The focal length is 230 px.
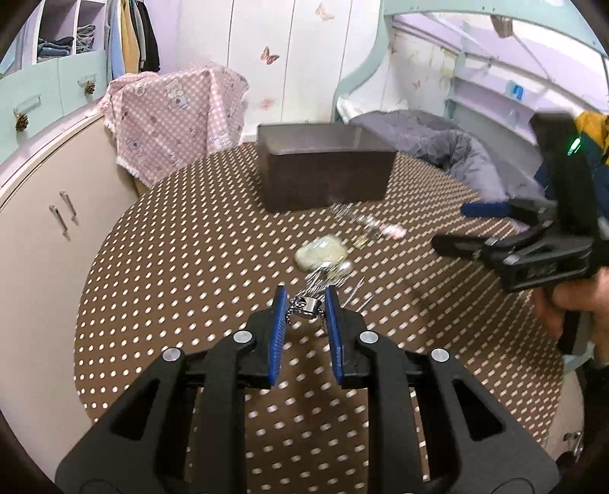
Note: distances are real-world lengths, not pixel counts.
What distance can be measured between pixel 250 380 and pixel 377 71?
75.81 inches

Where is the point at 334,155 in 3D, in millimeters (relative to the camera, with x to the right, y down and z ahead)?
(27, -74, 212)

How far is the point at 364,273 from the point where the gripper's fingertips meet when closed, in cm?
7.6

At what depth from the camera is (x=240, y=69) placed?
121.5 cm

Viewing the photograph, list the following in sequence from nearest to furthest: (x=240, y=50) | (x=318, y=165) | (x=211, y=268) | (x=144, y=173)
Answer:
(x=211, y=268)
(x=318, y=165)
(x=144, y=173)
(x=240, y=50)

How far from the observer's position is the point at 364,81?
56.24 inches

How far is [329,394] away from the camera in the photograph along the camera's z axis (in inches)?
4.51

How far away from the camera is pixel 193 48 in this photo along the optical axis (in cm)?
100.2

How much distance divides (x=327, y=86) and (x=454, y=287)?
66.07 inches

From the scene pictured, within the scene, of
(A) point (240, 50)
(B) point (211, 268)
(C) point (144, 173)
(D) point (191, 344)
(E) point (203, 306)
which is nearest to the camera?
(D) point (191, 344)

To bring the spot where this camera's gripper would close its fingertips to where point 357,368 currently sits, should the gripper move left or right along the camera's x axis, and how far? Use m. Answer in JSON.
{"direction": "right", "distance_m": 0.017}

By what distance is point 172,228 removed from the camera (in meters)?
0.207

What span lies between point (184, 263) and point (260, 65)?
1.564 meters

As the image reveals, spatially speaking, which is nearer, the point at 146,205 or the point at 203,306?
the point at 203,306

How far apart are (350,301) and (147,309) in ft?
0.507

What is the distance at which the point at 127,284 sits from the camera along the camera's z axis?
151 mm

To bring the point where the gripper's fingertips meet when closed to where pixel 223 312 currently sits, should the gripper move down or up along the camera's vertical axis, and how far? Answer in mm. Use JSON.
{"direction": "down", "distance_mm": 19}

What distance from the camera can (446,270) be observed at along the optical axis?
196mm

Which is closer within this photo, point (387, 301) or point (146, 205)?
point (387, 301)

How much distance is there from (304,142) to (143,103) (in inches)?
34.40

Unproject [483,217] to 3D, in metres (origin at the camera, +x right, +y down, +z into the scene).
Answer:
(0.185, -0.018, 0.193)

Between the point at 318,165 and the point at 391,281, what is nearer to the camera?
the point at 391,281

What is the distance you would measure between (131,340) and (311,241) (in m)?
0.172

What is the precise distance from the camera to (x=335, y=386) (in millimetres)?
119

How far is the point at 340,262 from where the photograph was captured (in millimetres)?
192

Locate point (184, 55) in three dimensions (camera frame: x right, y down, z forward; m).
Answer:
(-0.777, -1.146, 1.014)

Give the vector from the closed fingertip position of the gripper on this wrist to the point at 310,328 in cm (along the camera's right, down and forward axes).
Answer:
(0.3, 2.8, 1.8)
